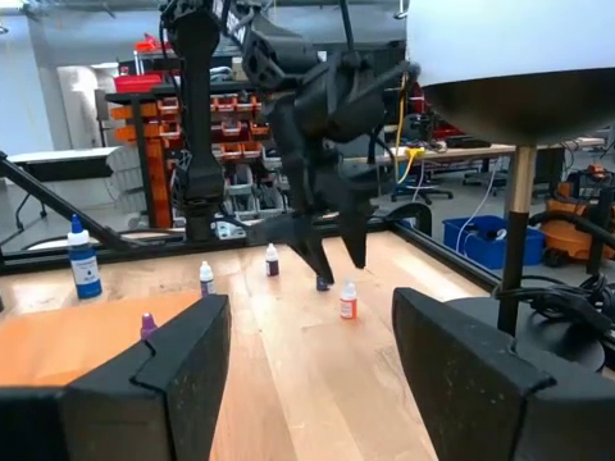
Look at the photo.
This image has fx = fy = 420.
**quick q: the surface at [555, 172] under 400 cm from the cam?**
yep

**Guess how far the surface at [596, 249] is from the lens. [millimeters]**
2571 mm

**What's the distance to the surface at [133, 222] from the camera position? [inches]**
108.8 in

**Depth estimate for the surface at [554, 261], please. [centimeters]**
270.0 cm

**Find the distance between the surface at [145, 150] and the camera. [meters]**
2.397 m

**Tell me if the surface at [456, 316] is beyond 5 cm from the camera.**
yep

